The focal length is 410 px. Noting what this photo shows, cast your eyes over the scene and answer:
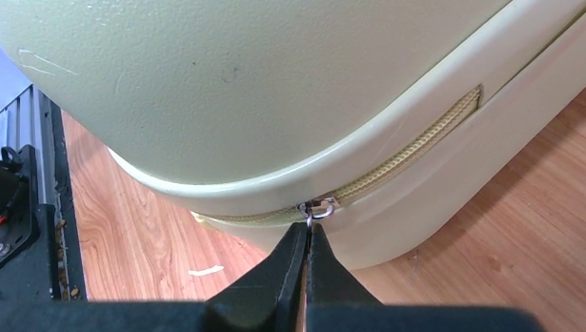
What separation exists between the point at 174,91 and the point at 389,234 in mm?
117

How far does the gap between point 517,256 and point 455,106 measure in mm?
121

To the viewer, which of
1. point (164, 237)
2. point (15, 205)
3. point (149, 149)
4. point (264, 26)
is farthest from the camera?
point (15, 205)

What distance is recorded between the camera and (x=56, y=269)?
42.0 centimetres

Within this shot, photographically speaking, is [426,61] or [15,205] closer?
[426,61]

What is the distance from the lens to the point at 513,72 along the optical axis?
0.433 ft

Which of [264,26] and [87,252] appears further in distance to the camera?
[87,252]

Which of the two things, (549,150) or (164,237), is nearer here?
(549,150)

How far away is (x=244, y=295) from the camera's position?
3.22 inches

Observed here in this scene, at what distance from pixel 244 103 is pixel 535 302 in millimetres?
174

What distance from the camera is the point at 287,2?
0.095 metres

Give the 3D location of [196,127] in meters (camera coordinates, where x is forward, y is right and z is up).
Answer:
(0.116, -0.026, 0.011)

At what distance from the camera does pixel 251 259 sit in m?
0.294

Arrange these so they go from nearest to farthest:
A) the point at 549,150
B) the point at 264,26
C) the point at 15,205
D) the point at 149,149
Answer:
the point at 264,26 → the point at 149,149 → the point at 549,150 → the point at 15,205

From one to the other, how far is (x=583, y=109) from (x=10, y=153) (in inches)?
25.35

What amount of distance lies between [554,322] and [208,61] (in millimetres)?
191

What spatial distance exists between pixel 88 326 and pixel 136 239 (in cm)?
36.4

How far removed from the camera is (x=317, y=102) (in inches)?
4.37

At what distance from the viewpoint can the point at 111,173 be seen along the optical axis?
456 mm

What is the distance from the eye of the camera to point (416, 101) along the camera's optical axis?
0.116 metres

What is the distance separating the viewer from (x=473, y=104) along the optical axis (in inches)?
5.14

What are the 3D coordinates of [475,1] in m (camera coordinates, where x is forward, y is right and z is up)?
(0.108, 0.050, 0.045)

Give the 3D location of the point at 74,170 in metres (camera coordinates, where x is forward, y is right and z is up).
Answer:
(0.503, -0.257, -0.005)
